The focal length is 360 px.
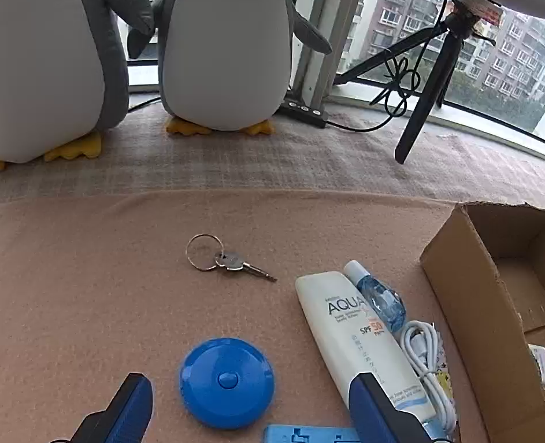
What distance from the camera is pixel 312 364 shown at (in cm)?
19.3

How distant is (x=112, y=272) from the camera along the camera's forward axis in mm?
208

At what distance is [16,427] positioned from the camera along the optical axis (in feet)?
0.420

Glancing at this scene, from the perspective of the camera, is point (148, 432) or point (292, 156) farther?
point (292, 156)

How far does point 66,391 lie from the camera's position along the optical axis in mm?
151

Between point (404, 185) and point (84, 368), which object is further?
point (404, 185)

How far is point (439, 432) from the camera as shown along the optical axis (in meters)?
0.147

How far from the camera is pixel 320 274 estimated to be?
0.222m

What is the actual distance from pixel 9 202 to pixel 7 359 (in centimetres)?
13.8

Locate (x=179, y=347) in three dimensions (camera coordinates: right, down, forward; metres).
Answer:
(-0.052, 0.069, 0.184)

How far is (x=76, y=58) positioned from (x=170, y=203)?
5.78 inches

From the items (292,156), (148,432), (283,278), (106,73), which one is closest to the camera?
(148,432)

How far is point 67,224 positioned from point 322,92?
30.4 cm

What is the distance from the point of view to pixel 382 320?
0.666ft

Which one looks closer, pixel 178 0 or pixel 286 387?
pixel 286 387

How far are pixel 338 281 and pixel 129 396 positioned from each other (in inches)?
6.10

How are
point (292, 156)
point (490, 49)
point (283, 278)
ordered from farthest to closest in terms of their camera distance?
point (490, 49)
point (292, 156)
point (283, 278)

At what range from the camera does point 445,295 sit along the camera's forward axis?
234 mm

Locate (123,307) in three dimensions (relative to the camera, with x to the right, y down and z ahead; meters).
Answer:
(-0.088, 0.049, 0.193)

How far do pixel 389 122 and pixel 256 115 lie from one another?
0.659 feet

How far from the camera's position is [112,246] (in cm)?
22.1

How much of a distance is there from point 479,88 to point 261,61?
40.7cm

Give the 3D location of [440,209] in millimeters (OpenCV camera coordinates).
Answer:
(165, -17, 324)
